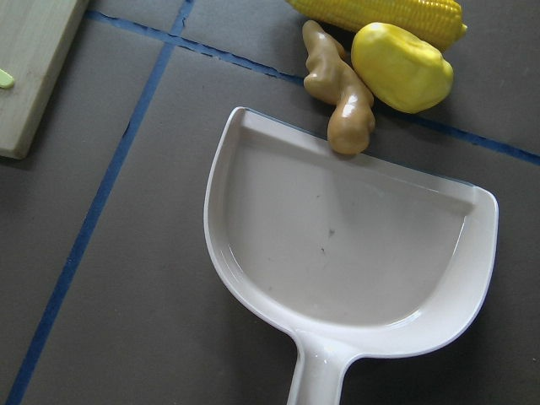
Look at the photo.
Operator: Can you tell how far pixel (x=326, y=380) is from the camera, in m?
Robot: Pixel (x=326, y=380) sits about 0.243 m away.
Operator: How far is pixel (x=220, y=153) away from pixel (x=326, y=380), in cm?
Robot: approx 19.0 cm
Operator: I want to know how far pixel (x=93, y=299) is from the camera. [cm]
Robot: That's 30.2 cm.
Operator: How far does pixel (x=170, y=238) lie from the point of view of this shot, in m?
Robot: Approximately 0.319 m.
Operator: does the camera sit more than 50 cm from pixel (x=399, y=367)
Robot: No.
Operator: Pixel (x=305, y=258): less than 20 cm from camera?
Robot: No.
